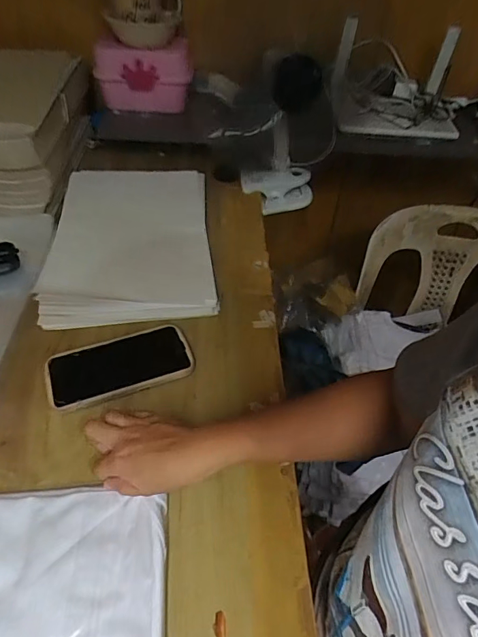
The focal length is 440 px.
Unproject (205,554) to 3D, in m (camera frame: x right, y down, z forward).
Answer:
(-0.029, 0.205, 0.382)

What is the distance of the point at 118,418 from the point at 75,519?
91 millimetres

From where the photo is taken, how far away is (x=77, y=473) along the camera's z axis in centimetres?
42.0

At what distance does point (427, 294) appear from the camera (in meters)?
1.02

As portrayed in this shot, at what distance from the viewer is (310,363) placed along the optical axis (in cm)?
84.7

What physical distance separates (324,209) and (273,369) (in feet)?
2.31

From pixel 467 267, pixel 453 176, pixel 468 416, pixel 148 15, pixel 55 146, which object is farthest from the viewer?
pixel 453 176

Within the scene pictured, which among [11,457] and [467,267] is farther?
[467,267]

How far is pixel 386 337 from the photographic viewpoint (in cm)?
96.1

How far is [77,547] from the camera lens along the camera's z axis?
365 millimetres

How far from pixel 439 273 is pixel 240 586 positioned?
33.03 inches

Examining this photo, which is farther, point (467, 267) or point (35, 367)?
point (467, 267)

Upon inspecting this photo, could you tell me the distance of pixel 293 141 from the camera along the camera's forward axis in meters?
0.80

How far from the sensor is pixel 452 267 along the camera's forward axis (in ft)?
3.23

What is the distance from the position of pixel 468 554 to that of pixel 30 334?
48.6 cm

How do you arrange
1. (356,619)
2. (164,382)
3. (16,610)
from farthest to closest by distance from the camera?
(164,382), (16,610), (356,619)

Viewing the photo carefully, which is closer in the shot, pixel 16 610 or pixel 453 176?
pixel 16 610

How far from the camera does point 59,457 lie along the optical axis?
1.416 ft

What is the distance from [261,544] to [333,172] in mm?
860

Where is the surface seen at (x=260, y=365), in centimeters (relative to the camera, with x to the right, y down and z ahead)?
(2.6, 5.6, 52.3)

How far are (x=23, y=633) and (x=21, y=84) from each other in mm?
919

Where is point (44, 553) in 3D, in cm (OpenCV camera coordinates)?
(-16.0, 19.4, 36.2)

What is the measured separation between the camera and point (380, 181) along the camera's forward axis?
1.10 metres
